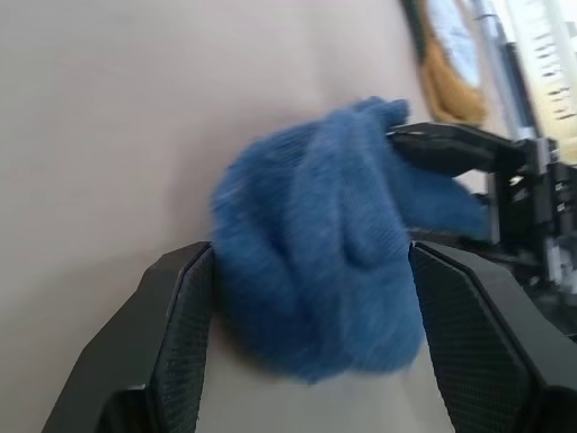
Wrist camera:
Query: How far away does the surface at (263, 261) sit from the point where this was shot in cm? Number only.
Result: 10.4
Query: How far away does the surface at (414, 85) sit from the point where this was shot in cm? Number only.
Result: 37.3
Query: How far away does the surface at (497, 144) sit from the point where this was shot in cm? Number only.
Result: 21.9
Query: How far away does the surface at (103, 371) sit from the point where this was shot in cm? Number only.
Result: 6.0
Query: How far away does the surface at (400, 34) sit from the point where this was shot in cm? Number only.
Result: 38.1
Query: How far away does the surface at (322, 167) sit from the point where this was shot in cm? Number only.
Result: 11.8
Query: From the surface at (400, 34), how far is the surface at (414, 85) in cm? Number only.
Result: 4.7
